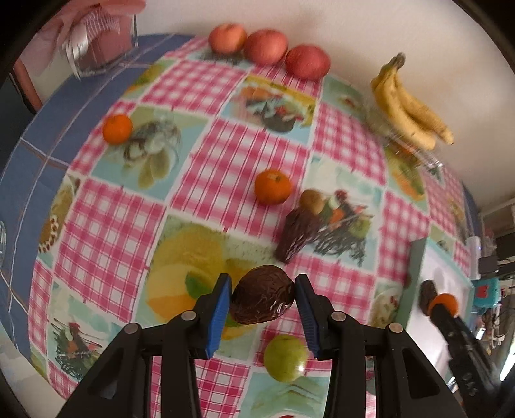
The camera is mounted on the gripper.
1. If the robot collected items in top-down order as shown in the photo, which of the small brown fruit at (311,201) or the green apple would be collected later?
The green apple
2. If you swept your eyes up from the bottom edge of the picture, which of the mandarin at (273,186) or the green apple would you come to first?
The green apple
